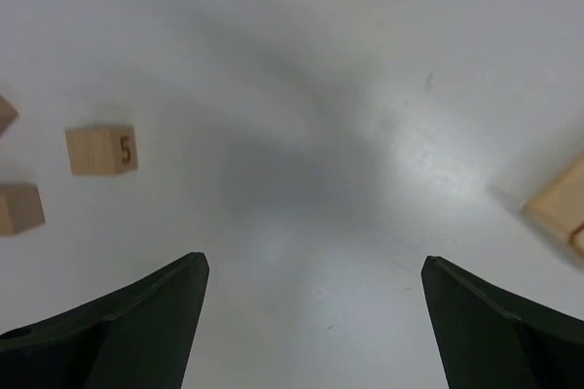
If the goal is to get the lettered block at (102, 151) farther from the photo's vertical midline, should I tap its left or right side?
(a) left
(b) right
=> (b)
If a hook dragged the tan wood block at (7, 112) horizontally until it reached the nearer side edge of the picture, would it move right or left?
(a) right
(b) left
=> (b)
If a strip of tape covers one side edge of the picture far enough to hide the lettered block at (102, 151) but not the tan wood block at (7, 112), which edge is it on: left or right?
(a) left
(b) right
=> (b)
